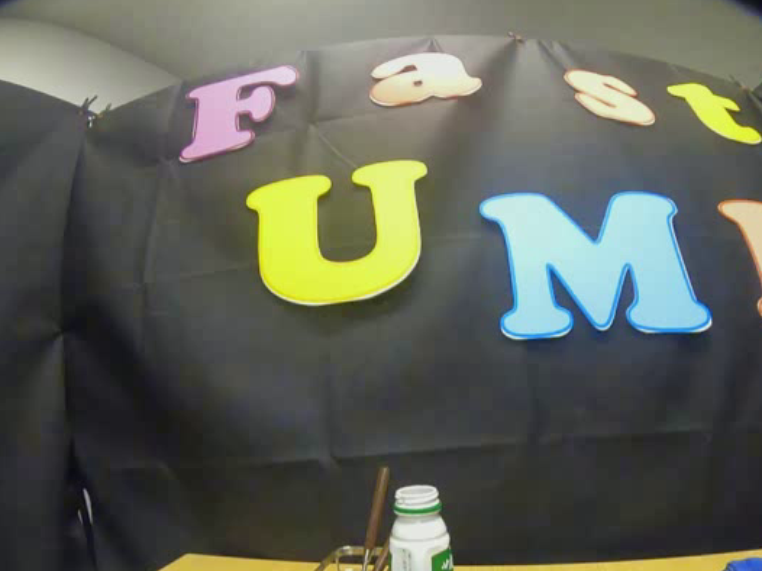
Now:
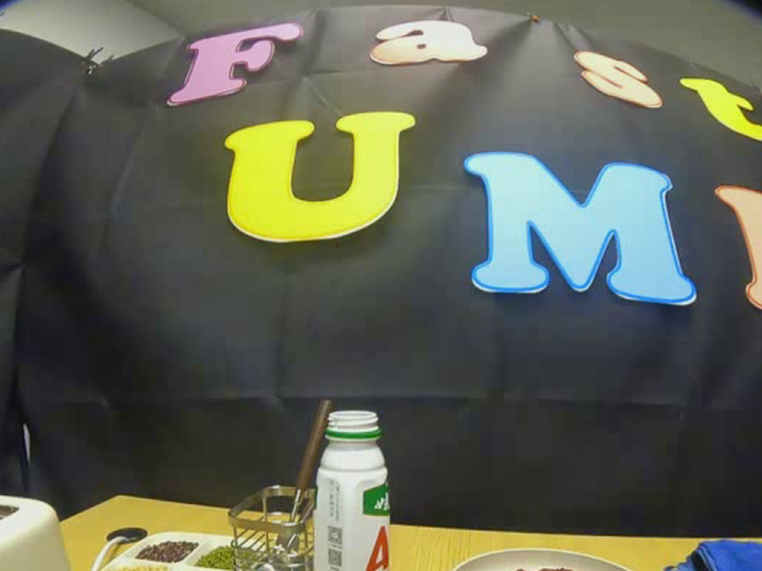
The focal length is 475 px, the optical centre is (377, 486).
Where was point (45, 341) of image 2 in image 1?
[98, 408]
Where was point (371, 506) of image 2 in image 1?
[438, 567]
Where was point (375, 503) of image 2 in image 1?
[442, 564]
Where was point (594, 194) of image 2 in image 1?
[605, 229]
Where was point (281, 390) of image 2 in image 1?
[335, 451]
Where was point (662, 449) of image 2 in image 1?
[692, 472]
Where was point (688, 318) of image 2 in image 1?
[706, 342]
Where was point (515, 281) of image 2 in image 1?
[542, 327]
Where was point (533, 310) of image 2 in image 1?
[562, 353]
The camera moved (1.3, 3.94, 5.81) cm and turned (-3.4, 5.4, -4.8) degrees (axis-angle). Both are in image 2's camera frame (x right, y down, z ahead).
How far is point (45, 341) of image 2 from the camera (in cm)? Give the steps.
Match in image 1: (98, 408)
Lens distortion: too large to triangulate
Estimated depth: about 68.2 cm
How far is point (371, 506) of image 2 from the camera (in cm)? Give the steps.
Match in image 1: (438, 567)
Lens distortion: too large to triangulate
Estimated depth: about 33.7 cm
